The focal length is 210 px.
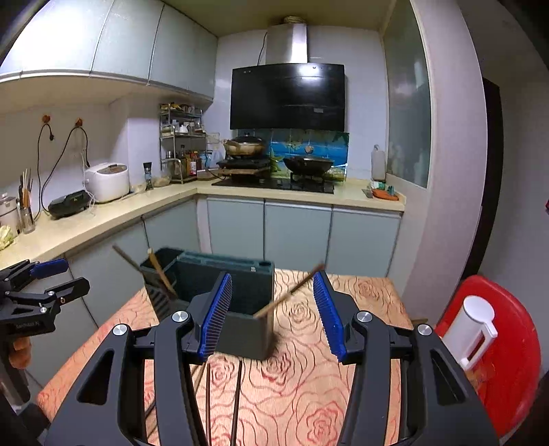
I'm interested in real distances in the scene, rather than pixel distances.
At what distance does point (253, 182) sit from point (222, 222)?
12.68 inches

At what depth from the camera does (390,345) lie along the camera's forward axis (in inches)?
2.45

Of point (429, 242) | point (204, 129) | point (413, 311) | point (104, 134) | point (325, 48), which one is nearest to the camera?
point (429, 242)

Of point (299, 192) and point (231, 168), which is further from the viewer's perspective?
point (231, 168)

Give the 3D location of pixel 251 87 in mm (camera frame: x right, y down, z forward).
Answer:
(-156, -1025, 1327)

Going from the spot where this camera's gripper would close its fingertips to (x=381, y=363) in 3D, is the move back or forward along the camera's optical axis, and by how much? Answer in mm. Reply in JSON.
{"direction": "back", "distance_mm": 79}

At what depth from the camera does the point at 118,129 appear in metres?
0.99

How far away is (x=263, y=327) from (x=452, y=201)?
0.86m

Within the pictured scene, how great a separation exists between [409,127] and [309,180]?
0.74 meters

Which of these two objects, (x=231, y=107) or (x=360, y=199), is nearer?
(x=360, y=199)

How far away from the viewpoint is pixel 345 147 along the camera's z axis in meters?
1.43

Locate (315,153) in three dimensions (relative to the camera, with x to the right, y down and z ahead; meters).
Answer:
(0.325, -0.539, 1.507)

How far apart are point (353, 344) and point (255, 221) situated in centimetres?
113.7

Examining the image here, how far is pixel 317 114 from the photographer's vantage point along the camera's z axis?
4.261 ft

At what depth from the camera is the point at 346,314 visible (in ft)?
0.27

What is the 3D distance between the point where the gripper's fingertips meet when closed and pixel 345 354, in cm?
7.2

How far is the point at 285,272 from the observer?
1.883 feet

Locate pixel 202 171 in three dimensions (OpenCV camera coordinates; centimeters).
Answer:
(-51.7, -39.8, 146.1)

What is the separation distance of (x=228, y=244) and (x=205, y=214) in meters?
0.23

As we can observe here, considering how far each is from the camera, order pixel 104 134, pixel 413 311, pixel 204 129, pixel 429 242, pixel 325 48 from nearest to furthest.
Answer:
pixel 429 242 → pixel 413 311 → pixel 104 134 → pixel 325 48 → pixel 204 129

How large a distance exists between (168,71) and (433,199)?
1.61 metres

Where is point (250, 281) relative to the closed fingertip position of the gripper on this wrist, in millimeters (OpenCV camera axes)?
(-32, 45, 168)

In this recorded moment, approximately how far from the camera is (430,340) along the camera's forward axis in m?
0.05

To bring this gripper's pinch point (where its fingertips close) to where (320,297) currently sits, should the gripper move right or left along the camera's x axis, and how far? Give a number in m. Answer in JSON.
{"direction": "right", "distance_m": 0.024}

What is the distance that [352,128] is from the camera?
1366mm

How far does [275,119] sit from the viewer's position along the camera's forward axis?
54.46 inches
